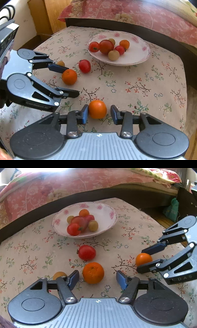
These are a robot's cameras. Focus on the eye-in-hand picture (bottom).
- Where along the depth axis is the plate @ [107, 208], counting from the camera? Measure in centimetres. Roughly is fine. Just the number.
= 27
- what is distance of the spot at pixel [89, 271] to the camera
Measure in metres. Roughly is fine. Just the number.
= 0.14
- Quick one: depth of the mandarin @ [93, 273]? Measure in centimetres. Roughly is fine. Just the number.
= 14
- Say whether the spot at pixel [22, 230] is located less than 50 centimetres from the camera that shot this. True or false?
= true
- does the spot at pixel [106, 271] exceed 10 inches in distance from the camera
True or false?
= false
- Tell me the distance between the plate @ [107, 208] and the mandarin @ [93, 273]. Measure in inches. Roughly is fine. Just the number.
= 9
